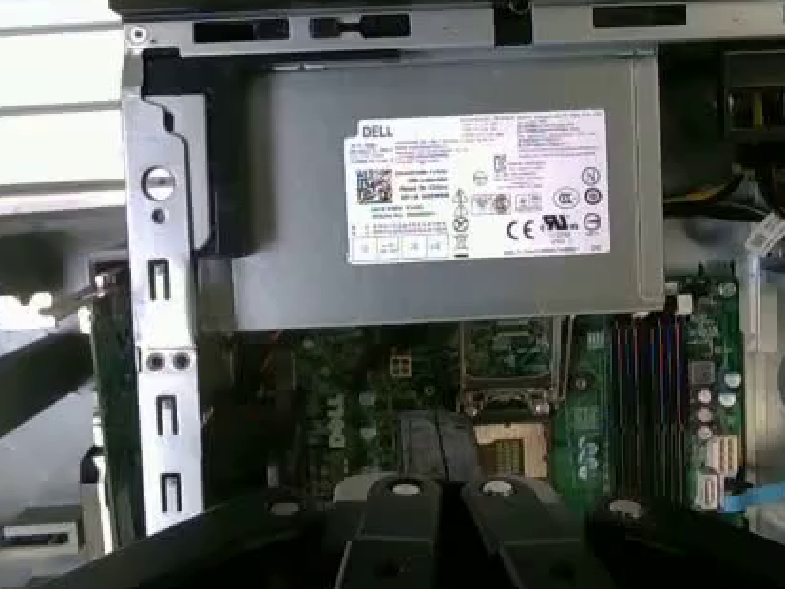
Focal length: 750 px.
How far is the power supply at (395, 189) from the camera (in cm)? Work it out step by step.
True size ≈ 12.2 cm
Opposite edges: (250, 196), (658, 178)
Apparent size = √((658 - 250)² + (196 - 178)²) = 408 px
Distance = focal length × true size / apparent size = 750 × 12.2 / 408 = 22.4 cm
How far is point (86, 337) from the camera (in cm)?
37.9
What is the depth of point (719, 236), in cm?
37.8
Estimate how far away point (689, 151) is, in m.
0.375
